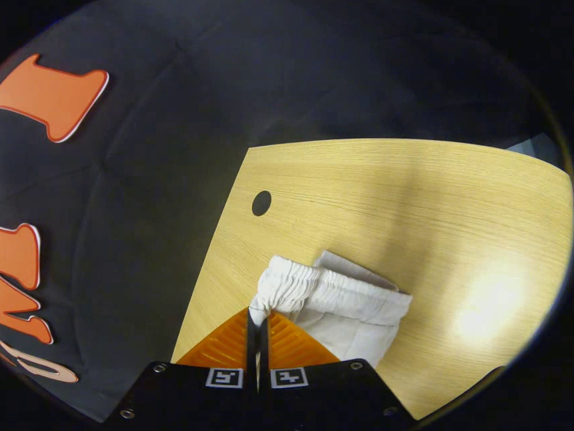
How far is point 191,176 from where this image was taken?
40.5cm

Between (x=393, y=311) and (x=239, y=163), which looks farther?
(x=239, y=163)

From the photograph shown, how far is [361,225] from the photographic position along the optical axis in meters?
0.271

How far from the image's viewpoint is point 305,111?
53.0 cm

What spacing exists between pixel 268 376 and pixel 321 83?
63.9 cm

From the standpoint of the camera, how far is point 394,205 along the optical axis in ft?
0.815

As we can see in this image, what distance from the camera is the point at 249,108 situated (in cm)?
47.6

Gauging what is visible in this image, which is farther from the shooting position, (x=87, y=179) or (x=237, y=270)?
(x=237, y=270)

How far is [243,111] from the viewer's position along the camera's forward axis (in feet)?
1.519

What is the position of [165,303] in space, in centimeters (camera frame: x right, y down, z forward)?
(-28.2, 24.0, 40.7)

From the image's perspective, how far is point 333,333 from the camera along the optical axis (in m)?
0.173

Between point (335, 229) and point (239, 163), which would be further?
point (239, 163)

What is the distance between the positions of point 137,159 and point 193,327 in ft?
1.487

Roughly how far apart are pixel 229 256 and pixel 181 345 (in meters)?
0.341

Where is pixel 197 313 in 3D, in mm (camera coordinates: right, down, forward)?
(-210, 272, 434)

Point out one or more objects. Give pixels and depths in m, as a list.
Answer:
- waist (292, 285): 0.148 m

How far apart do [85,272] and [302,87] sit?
27.48 inches

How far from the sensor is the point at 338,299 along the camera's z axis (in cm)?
16.9
